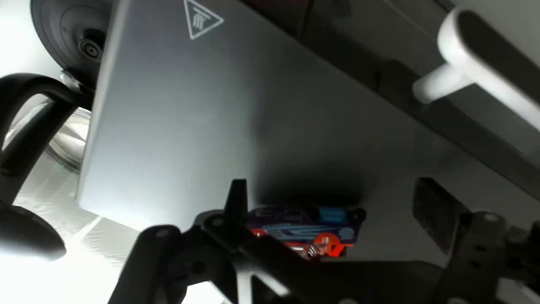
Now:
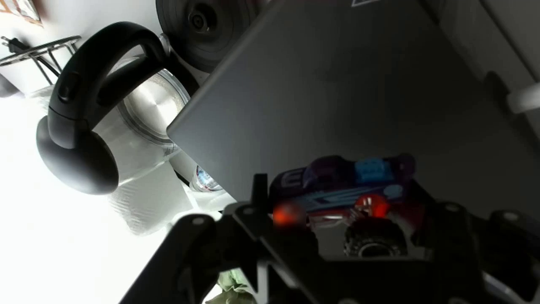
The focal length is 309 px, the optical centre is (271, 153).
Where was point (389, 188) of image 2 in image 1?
moved
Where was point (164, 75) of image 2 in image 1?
[82, 114]
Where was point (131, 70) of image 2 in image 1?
[42, 120]
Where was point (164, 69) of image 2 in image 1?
[79, 108]
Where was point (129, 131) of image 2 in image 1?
[71, 175]
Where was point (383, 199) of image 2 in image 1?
moved
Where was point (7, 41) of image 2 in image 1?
out of view
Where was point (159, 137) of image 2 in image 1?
hidden
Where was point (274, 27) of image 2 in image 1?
[123, 80]
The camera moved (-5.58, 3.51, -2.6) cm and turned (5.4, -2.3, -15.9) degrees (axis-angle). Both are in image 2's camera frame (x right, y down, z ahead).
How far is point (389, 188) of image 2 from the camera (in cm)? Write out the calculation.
Match in image 1: it moved, so can't triangulate
Estimated depth ≈ 13.2 cm
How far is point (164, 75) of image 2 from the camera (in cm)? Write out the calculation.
Match in image 1: (82, 114)
Lens distortion: small
Corrected for the turn = (82, 114) rotated by (-5.4, 2.3, 15.9) degrees = (114, 97)
Disparity in x = 114 − 164 = -50 px
Pixels from centre = 114 − 271 = -157 px
Depth = (focal length × move right − pixels from centre × move ahead) ÷ disparity = (309 × (-5.58) − (-157) × (-2.6)) ÷ (-50) = (-1724.22 − 408.2) ÷ (-50) = -2132.42 ÷ (-50) = 42.6 cm
